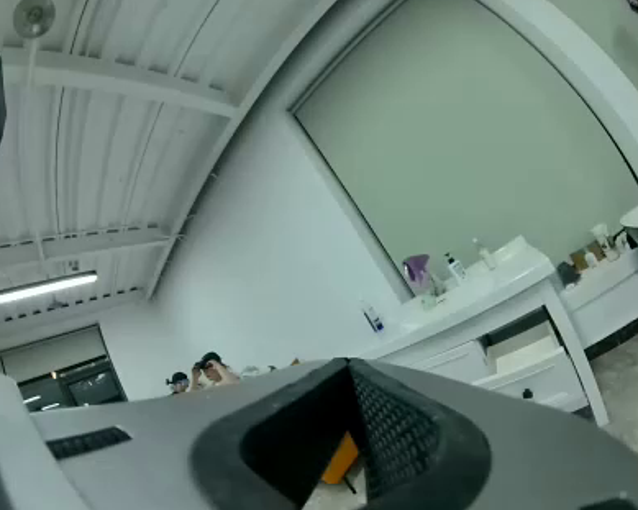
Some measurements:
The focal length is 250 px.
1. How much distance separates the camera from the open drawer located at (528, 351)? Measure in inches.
27.0 inches
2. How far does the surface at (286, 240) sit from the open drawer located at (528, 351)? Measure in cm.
168.8 centimeters
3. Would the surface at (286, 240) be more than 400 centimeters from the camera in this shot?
no
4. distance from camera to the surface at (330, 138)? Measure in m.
1.746 meters
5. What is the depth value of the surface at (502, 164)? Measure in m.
1.113 meters
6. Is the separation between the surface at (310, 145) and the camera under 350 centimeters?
yes
